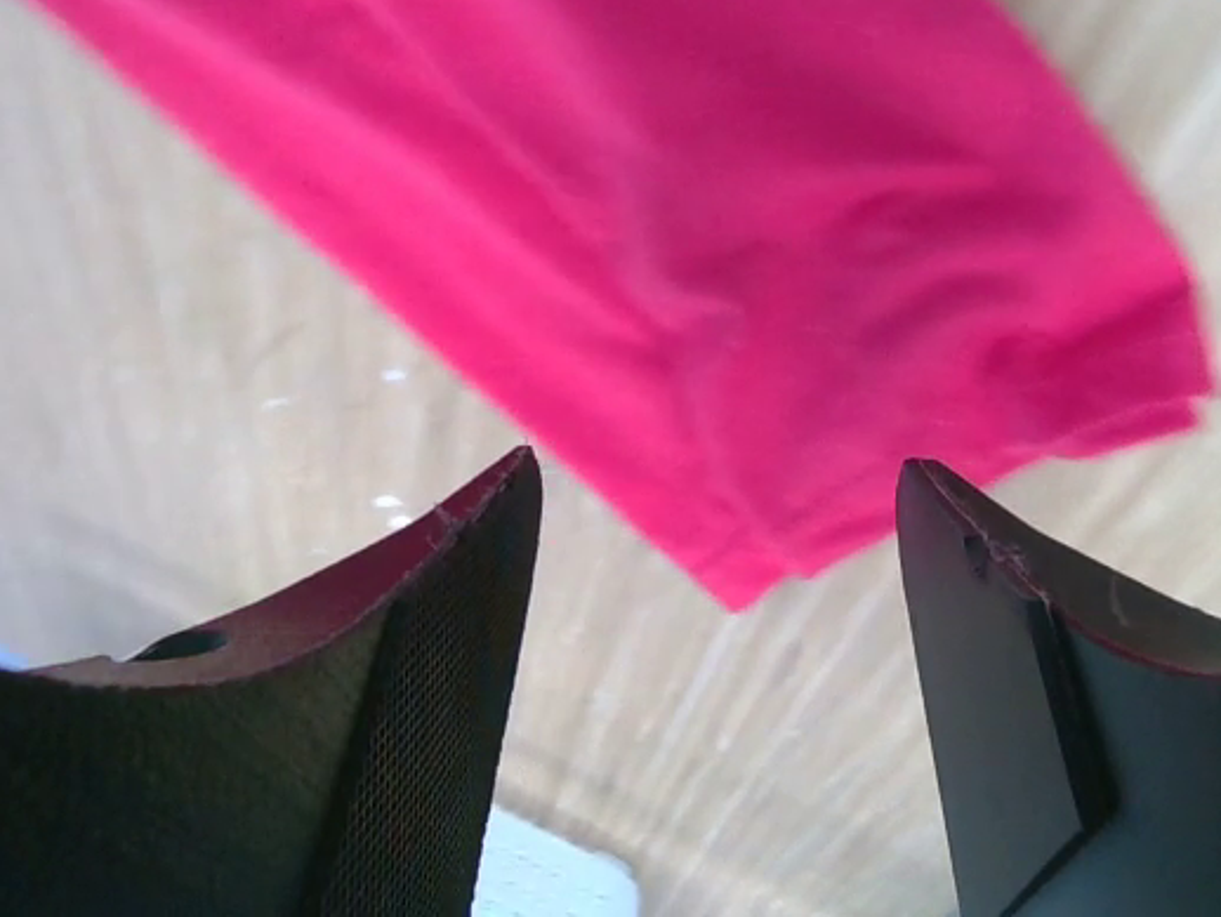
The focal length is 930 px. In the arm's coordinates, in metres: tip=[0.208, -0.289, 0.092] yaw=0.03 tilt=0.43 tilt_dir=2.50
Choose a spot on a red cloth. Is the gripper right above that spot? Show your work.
Red cloth: at (611, 69)
Spot straight below the gripper: (846, 246)
Offset right in the image ~ -0.054 m
Offset up in the image ~ 0.036 m
Image right, in the arm's axes = (cos(yaw), sin(yaw)) = (cos(0.03), sin(0.03)) = (1.000, 0.030)
Image up, in the arm's axes = (-sin(yaw), cos(yaw)) = (-0.030, 1.000)
Move = offset right * image right + offset up * image up = -0.054 * (1.000, 0.030) + 0.036 * (-0.030, 1.000) = (-0.055, 0.034) m
Target = tip + move = (0.208, -0.289) + (-0.055, 0.034) = (0.153, -0.255) m
Distance to move = sqrt((-0.055)**2 + 0.034**2) = 0.065 m
Lined up (within 0.02 m)? 0.065 >= 0.02, so no
